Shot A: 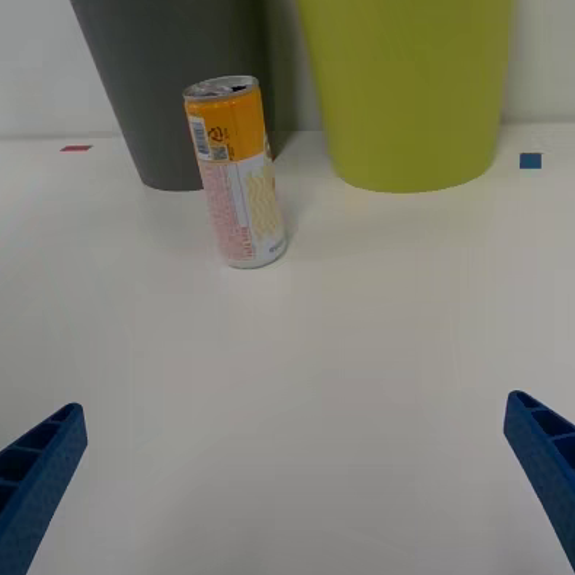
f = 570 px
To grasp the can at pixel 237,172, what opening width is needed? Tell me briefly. Something like 5.2 centimeters.
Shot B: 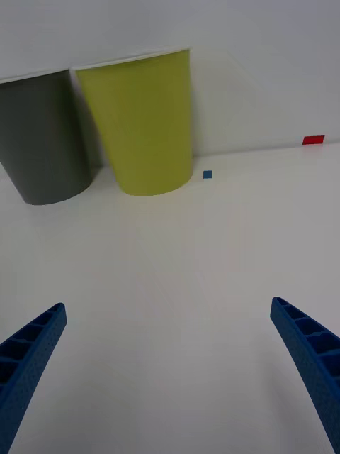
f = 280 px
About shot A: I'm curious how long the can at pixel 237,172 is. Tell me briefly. I make the can at pixel 237,172 about 14.1 centimeters.
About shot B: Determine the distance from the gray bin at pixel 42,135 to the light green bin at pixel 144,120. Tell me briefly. 19.1 centimeters
